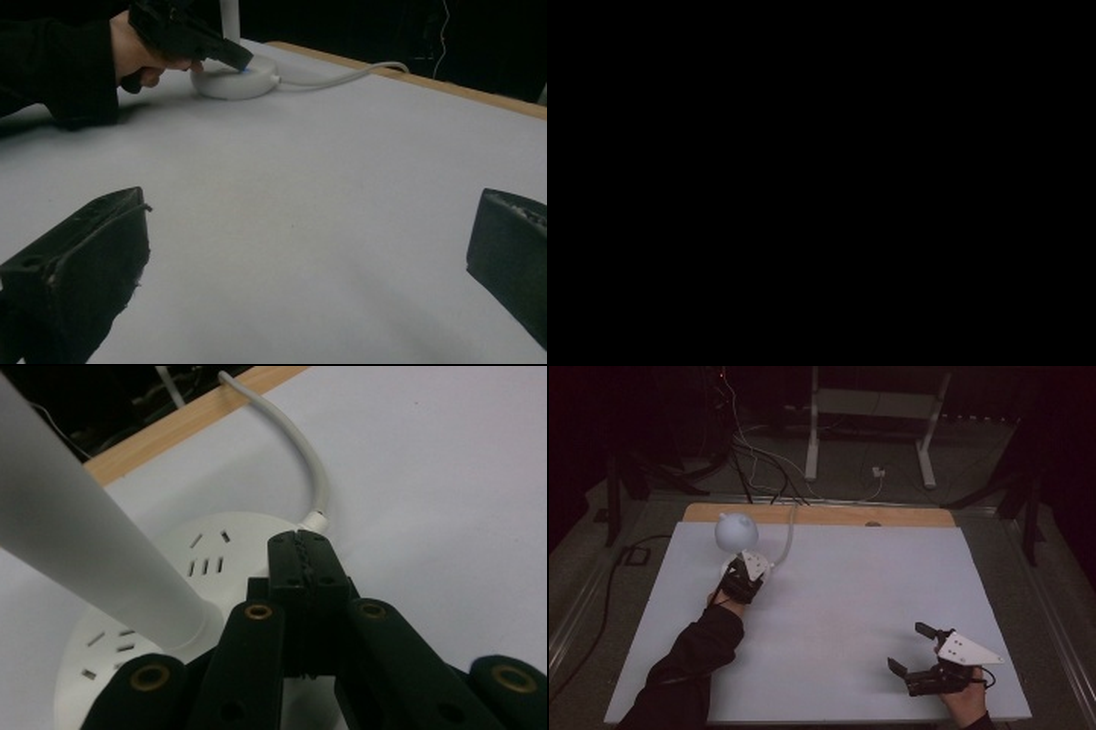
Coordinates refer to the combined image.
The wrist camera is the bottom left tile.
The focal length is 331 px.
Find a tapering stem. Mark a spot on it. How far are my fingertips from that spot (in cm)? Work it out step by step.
Where the fingertips would meet: at (292, 570), depth ≈ 11.4 cm
Tapering stem: at (56, 509), depth ≈ 6.3 cm
Ahead = object depth − fingertip depth = 6.3 − 11.4 = -5.1 cm
Right of the fingertips ≈ -4.9 cm
Down from the fingertips ≈ -1.5 cm
Straight-line distance = √(ahead² + right² + down²) = √((-5.1)² + (-4.9)² + (-1.5)²) = 7.2 cm
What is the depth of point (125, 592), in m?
0.082
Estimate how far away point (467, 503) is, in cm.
15.1
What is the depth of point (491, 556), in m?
0.134
